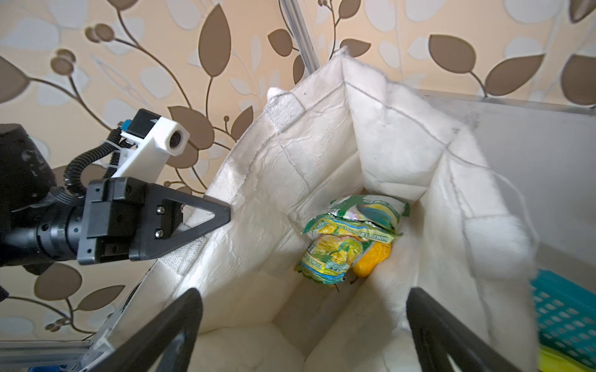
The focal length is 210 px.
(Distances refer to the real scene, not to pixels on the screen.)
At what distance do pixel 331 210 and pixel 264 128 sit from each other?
127mm

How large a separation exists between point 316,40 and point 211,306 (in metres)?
0.736

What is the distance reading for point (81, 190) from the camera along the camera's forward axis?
0.616 feet

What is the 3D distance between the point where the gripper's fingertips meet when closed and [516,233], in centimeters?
14.3

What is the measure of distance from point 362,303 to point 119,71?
2.059ft

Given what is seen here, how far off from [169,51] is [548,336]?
79.4 centimetres

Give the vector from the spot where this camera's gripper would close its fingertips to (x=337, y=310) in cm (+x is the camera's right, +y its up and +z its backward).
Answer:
(5.7, -16.1, -26.9)

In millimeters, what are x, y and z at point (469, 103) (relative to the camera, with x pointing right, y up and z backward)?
(379, 168, -482)

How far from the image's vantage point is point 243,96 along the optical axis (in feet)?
2.086

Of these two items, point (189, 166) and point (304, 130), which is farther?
point (189, 166)

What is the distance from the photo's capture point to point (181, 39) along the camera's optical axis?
1.590 feet

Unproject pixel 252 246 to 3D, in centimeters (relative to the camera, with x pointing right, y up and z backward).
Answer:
(-6.7, -7.9, -26.6)

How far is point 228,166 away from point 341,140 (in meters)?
0.160

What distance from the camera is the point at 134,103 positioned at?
0.463 meters

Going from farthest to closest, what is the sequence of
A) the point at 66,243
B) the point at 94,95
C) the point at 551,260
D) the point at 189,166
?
the point at 189,166 > the point at 94,95 > the point at 551,260 > the point at 66,243

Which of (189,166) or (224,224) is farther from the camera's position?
(189,166)

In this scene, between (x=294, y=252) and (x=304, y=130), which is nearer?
(x=304, y=130)

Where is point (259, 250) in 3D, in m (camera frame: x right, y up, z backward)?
(-0.062, -0.088, -0.283)

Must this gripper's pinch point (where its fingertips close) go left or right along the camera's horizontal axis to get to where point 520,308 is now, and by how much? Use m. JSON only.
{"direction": "right", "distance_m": 0.134}

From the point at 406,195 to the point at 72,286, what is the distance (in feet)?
2.473

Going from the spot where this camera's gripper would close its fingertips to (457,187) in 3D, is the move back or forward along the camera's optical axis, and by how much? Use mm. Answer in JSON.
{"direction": "forward", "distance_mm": 69}

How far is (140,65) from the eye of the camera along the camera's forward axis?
1.472 ft

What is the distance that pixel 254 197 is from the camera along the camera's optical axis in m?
0.259

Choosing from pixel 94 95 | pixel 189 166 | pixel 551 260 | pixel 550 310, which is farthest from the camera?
pixel 189 166

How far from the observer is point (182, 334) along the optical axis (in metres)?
0.081

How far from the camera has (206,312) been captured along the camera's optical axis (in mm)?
242

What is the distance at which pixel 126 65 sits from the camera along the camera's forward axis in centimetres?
43.4
